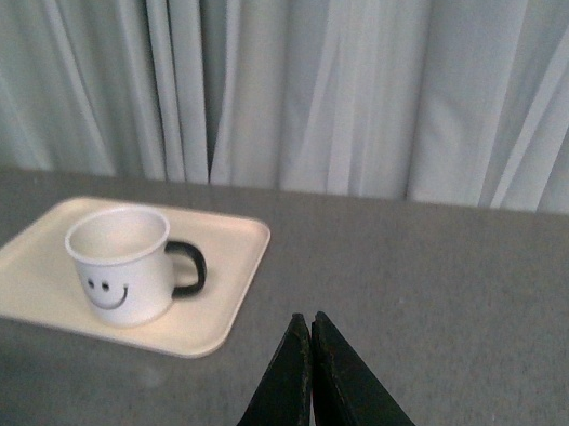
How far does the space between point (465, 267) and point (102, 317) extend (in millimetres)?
405

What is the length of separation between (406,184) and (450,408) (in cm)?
37.6

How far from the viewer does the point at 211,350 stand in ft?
1.280

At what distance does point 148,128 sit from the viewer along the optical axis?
0.651 m

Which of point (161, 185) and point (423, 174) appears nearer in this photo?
point (423, 174)

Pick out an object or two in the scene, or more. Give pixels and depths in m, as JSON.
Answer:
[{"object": "mug", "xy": [124, 266], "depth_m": 0.371}, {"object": "plate", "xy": [222, 278], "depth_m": 0.486}]

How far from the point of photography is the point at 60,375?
1.204 feet

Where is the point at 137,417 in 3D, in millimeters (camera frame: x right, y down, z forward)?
(-117, 164, 333)

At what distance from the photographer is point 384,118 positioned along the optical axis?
0.604m

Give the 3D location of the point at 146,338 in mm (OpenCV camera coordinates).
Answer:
(-132, 121, 404)

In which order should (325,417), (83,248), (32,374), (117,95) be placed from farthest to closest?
(117,95), (83,248), (32,374), (325,417)

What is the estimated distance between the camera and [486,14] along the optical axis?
474mm

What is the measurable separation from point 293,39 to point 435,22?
168mm

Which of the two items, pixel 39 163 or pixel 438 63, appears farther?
pixel 39 163

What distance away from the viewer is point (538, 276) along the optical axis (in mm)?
496

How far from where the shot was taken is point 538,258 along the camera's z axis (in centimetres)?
52.5

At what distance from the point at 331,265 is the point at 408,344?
0.448 feet

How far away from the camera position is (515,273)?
19.75 inches
